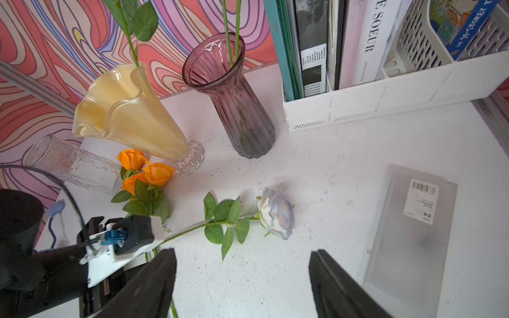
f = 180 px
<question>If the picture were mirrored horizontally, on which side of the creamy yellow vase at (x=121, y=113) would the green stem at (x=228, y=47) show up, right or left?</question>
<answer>left</answer>
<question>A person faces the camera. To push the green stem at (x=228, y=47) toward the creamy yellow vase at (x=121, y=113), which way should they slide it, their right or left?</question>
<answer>right</answer>
